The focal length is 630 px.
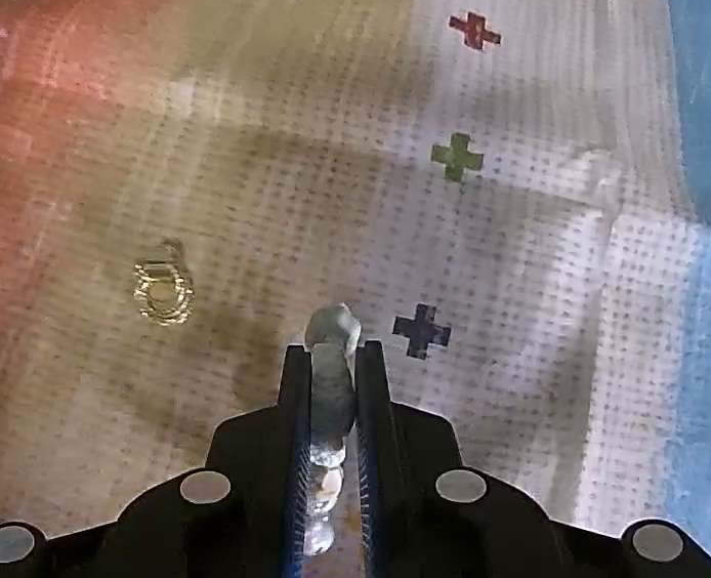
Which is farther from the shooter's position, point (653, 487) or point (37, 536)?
point (653, 487)

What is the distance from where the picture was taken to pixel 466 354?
0.179 m

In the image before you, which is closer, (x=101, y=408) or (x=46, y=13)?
(x=101, y=408)

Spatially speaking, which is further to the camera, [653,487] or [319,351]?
[653,487]

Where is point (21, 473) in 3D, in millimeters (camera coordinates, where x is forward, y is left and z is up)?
(161, 97, -57)

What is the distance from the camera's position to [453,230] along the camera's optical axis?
0.625 ft

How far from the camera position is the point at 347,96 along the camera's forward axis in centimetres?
20.4

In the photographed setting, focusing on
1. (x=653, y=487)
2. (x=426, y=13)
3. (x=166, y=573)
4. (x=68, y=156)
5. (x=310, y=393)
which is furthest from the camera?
(x=426, y=13)

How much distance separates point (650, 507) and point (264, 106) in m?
0.177

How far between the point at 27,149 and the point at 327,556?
6.46 inches

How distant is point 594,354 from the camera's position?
0.180 m

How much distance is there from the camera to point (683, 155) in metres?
0.204

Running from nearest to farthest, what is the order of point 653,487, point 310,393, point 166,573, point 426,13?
point 166,573 < point 310,393 < point 653,487 < point 426,13

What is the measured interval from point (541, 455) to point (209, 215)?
0.122m

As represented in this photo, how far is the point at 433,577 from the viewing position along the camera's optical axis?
0.073 meters

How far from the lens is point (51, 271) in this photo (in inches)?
7.18

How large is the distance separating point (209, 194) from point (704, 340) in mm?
166

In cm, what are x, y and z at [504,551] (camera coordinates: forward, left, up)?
(7.2, -1.8, -3.3)

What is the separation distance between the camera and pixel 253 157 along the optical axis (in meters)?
0.197

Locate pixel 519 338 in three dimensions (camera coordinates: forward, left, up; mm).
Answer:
(181, -48, -15)

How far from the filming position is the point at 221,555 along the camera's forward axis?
2.94 inches

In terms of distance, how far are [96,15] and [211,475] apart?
200mm

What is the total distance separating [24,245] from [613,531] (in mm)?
201
